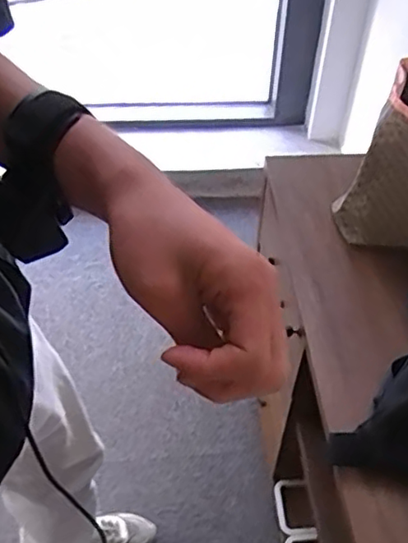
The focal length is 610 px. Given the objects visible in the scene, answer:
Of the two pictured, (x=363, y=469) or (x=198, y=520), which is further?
(x=198, y=520)

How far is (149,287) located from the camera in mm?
292

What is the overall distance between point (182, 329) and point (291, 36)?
1729 millimetres

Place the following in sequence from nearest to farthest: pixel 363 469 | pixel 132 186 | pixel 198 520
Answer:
1. pixel 132 186
2. pixel 363 469
3. pixel 198 520

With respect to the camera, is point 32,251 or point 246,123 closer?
point 32,251

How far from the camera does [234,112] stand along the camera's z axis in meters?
2.08

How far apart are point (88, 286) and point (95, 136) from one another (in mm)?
1440

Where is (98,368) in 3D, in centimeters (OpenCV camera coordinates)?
(-26.6, 24.6, 155.4)

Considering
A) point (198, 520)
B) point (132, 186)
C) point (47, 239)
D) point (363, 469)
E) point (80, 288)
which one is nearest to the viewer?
point (132, 186)

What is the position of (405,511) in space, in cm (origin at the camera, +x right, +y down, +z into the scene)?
(24.2, 28.9, 71.1)

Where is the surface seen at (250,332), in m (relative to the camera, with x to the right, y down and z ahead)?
(0.020, 0.027, 0.265)

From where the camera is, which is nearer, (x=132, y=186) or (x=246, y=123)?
(x=132, y=186)

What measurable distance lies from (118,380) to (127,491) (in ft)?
0.96

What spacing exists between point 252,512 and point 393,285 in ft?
2.18

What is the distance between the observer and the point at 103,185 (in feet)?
1.03

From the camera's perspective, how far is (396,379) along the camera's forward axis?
78.1 cm

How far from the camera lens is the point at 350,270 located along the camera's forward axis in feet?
3.23

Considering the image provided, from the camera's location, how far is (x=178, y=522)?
1.32m

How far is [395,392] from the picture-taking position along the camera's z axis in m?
0.76

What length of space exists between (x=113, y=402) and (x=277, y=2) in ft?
4.03

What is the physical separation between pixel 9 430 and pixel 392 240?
69.0 cm

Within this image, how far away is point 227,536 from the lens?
4.274 ft

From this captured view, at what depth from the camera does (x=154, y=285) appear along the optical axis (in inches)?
11.45
